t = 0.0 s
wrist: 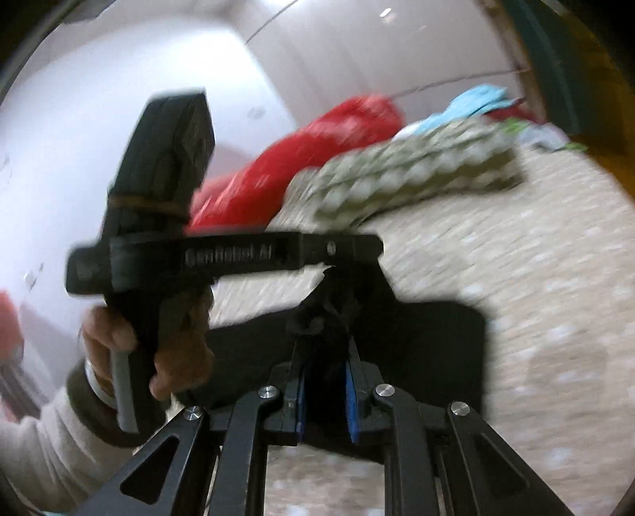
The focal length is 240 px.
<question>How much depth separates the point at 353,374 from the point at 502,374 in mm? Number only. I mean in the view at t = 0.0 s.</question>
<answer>45</answer>
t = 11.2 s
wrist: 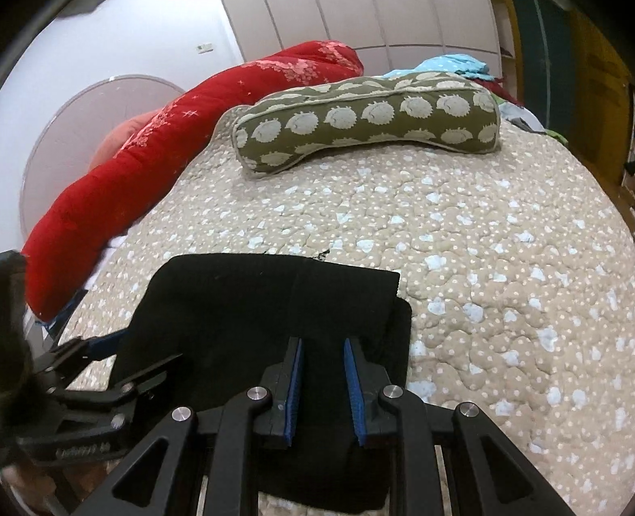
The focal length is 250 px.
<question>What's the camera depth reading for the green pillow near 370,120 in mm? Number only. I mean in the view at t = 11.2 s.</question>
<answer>285</answer>
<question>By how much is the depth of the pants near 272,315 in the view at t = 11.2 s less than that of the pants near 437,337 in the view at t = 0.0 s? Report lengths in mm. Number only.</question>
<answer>52</answer>
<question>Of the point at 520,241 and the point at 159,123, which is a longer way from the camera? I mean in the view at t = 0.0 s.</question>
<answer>point at 520,241</answer>
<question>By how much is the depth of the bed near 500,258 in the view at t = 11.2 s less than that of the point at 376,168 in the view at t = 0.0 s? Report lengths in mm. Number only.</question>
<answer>220</answer>
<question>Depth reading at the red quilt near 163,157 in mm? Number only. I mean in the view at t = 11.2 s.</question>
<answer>442</answer>
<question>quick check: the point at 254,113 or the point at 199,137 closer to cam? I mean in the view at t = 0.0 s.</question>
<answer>point at 199,137</answer>
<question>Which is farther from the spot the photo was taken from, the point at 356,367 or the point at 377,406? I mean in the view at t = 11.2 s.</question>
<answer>point at 356,367</answer>
